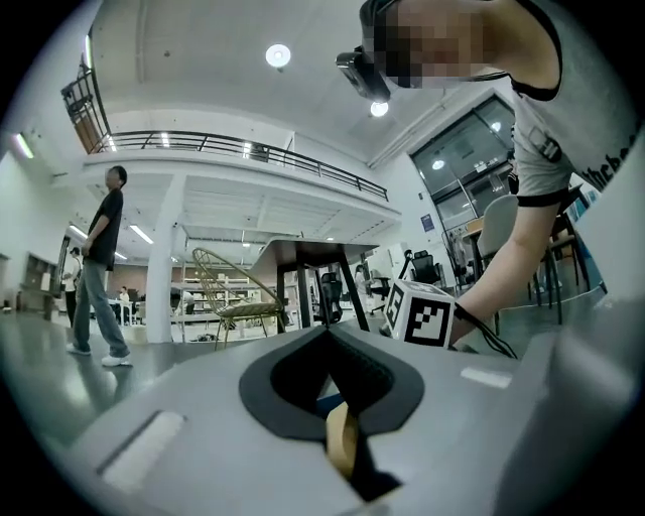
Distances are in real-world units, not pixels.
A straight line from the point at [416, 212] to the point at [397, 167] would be 1.63 meters long.
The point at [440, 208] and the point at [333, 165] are 3.13 meters apart.
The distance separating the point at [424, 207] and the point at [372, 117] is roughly 3.12 meters.
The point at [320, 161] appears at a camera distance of 3.48 meters.
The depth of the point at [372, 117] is 3.57 meters.
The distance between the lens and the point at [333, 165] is 3.67 meters.
